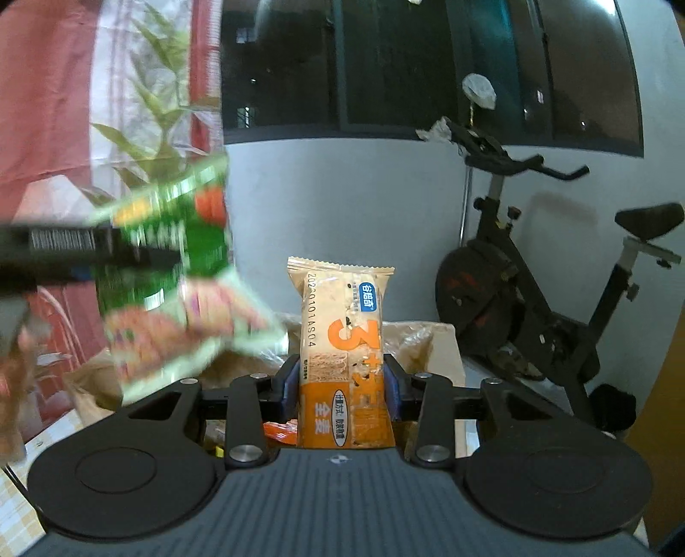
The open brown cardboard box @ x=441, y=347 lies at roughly 23.9 centimeters from the camera.
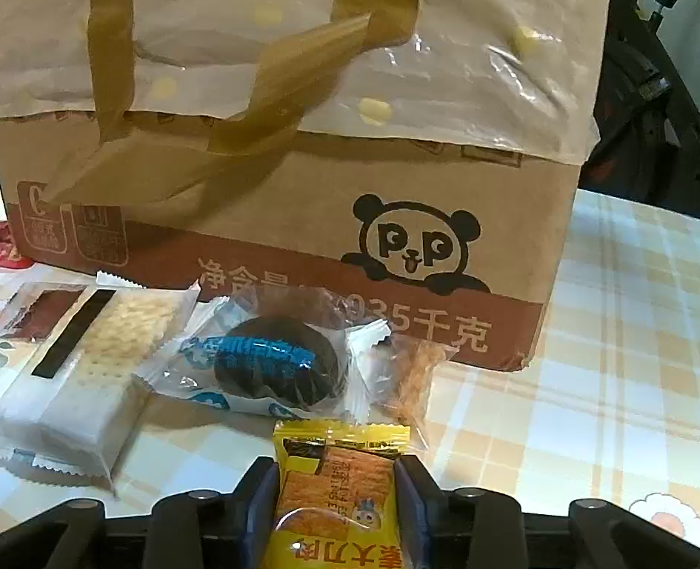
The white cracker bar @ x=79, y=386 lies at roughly 17.1 centimeters from the camera.
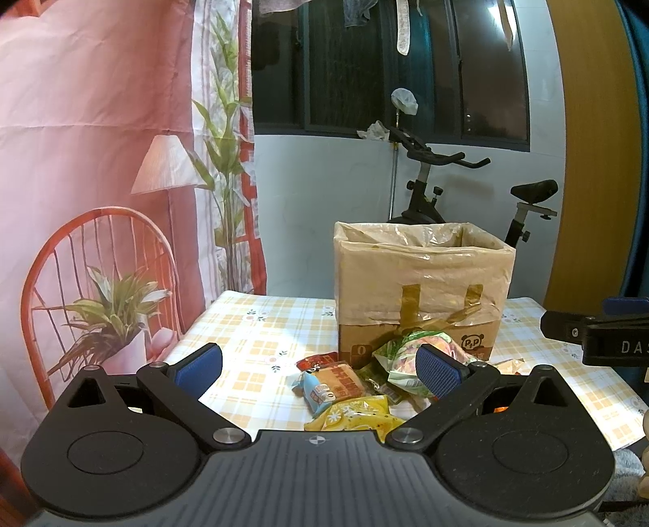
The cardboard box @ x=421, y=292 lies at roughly 44.3 centimeters from the camera.
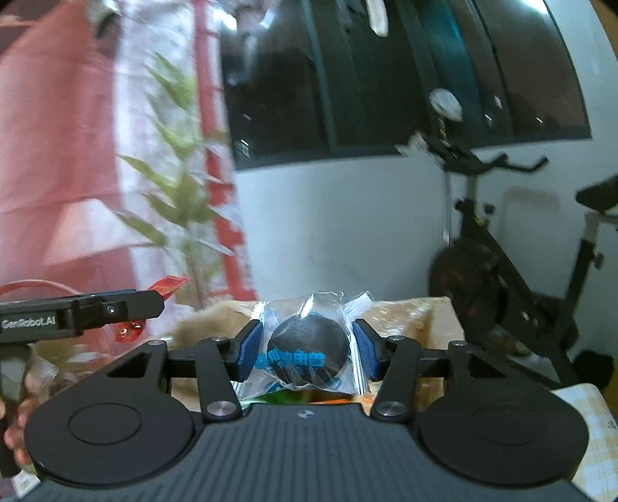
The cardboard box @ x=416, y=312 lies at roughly 27.6 centimeters from the camera.
